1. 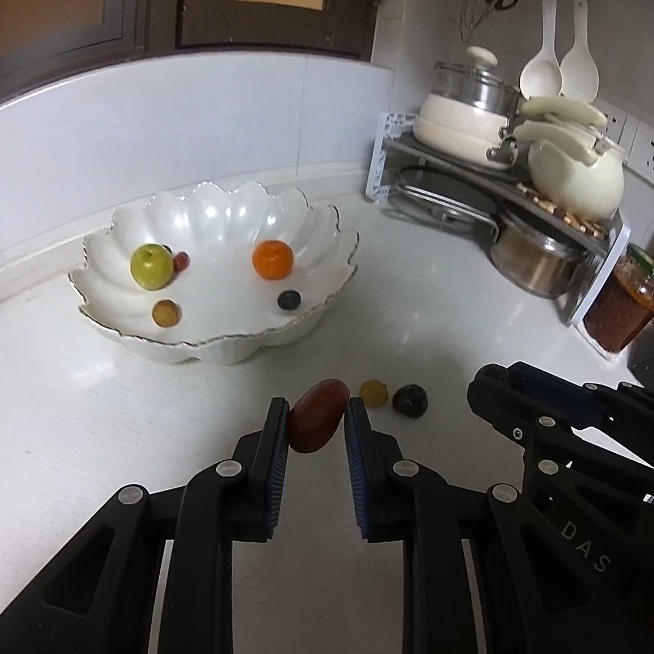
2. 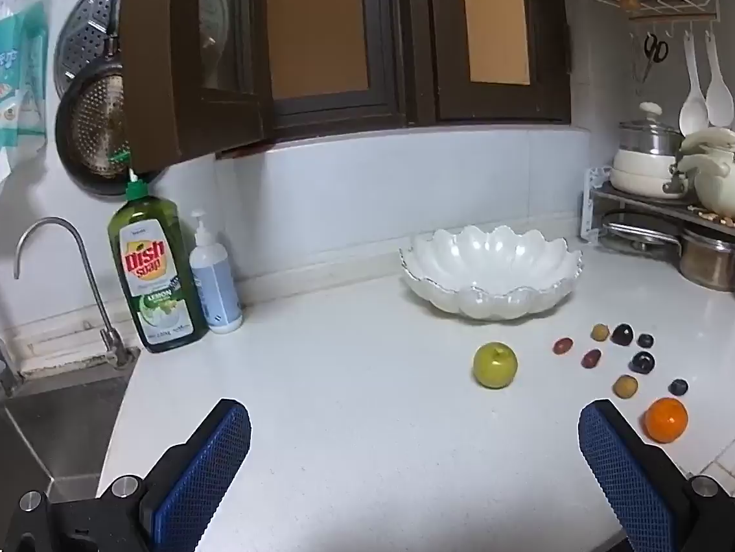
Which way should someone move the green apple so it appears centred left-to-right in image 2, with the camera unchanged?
left

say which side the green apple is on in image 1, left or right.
left

